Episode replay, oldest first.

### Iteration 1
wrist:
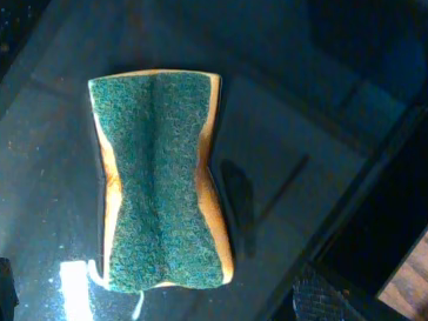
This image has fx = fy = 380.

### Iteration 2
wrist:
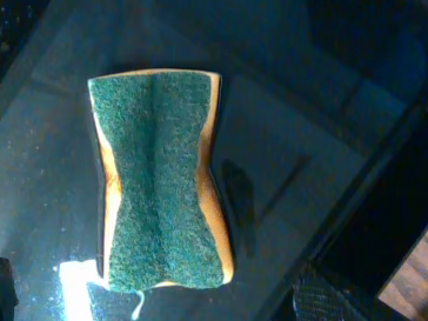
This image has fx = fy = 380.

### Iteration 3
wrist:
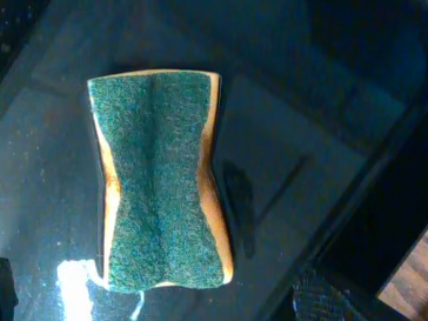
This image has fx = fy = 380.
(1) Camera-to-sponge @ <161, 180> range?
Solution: 152 millimetres
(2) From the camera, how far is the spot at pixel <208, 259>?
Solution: 154 millimetres
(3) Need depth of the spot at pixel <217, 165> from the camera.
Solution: 183 millimetres
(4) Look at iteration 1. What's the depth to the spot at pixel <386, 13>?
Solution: 185 millimetres
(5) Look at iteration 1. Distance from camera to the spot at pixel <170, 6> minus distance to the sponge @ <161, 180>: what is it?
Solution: 26 millimetres
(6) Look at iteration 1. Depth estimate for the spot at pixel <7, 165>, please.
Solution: 175 millimetres
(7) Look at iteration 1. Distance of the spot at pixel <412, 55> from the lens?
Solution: 187 millimetres
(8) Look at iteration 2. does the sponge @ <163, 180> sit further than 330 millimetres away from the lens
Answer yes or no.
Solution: no
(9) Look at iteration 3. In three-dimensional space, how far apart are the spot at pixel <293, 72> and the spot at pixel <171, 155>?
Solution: 74 millimetres
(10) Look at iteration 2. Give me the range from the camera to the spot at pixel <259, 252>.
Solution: 187 millimetres
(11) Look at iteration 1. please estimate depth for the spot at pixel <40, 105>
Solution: 175 millimetres
